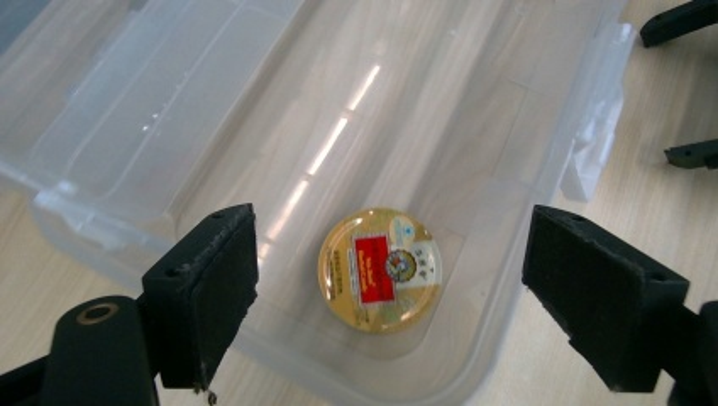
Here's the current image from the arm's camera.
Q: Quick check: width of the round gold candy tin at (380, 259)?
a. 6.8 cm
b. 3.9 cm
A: a. 6.8 cm
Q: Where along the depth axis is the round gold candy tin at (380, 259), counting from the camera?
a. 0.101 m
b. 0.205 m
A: b. 0.205 m
